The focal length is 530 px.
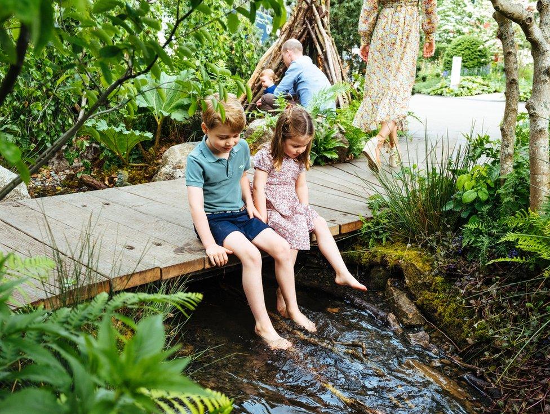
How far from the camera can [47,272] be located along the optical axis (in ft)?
8.23

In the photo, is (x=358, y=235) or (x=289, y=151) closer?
(x=289, y=151)

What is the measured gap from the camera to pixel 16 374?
0.91 m

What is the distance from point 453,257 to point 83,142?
12.3ft

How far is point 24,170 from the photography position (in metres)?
1.02

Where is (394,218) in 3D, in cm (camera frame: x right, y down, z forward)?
(91, 9, 402)

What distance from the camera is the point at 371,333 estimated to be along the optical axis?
10.9ft

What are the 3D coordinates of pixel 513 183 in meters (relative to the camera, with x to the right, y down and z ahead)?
(1.54, -0.15, 3.42)

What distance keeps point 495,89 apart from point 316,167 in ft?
46.5

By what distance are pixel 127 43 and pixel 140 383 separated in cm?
87

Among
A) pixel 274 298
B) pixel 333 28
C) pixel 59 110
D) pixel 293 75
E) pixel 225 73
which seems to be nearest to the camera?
pixel 225 73

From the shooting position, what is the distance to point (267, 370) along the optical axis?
2.81 m

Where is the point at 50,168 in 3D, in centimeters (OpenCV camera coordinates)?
(-257, -44, 605)

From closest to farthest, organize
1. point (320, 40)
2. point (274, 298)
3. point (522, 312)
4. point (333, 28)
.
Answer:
point (522, 312) → point (274, 298) → point (320, 40) → point (333, 28)

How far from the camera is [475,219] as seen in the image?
11.6 feet

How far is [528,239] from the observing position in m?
2.97

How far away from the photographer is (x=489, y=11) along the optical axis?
22.5 m

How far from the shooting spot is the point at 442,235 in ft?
12.3

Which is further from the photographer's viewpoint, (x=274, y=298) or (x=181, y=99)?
(x=181, y=99)

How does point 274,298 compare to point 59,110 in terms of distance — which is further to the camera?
point 59,110

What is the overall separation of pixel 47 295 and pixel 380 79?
14.9 feet

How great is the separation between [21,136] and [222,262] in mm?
3152

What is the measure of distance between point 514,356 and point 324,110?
3973 millimetres
